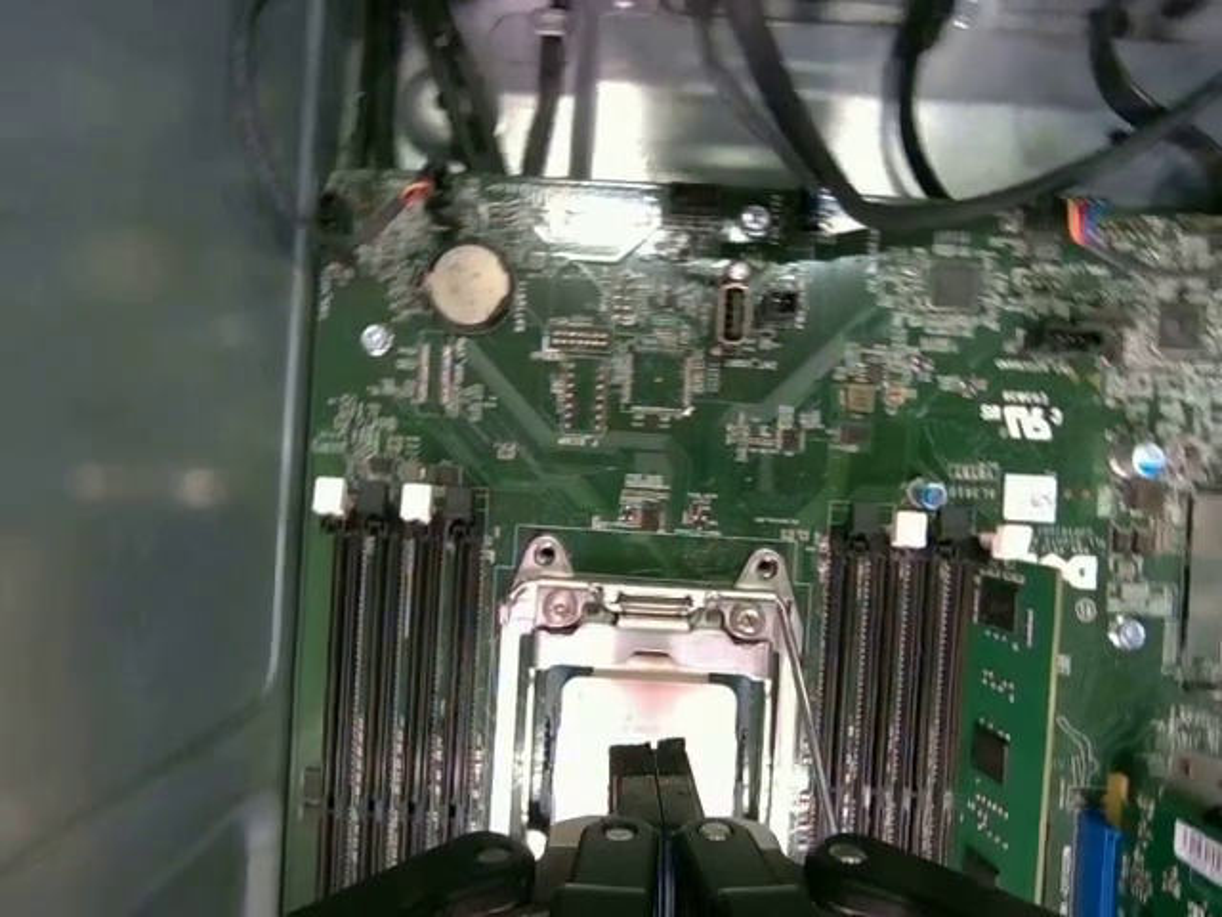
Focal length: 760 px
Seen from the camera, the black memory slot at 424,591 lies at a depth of 0.190m.
